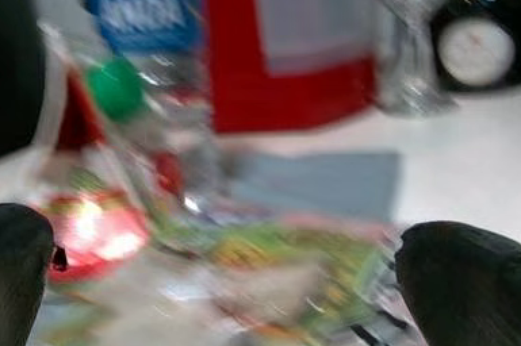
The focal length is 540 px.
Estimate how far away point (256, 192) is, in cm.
33.7
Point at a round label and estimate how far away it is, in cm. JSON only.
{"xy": [475, 50], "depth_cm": 46.3}
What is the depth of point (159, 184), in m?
0.256
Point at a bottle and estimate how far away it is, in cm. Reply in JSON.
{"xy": [487, 18], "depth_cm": 45.1}
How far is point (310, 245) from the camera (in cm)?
19.4
